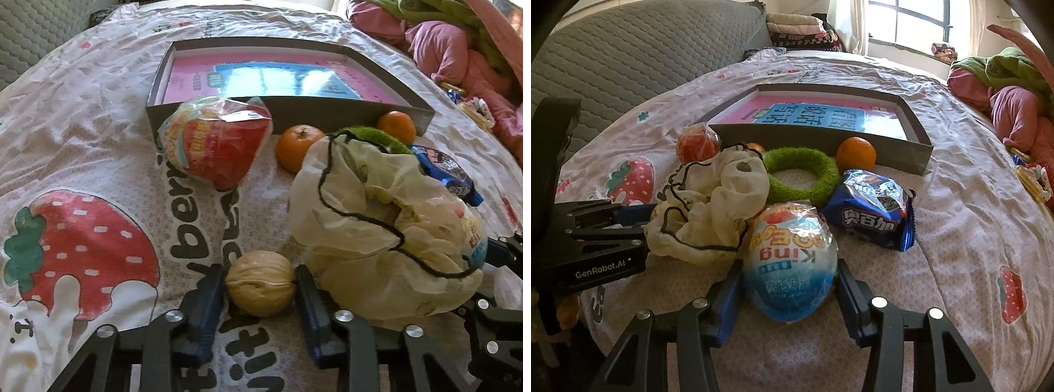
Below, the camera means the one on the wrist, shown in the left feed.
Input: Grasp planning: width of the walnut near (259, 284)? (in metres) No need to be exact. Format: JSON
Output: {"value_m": 0.03}
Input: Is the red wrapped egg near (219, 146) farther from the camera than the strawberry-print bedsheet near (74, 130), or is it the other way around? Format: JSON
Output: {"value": "strawberry-print bedsheet"}
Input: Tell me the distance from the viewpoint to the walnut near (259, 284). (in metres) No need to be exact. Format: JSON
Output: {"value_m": 0.10}
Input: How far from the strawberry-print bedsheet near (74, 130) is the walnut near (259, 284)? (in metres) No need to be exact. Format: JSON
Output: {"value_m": 0.23}
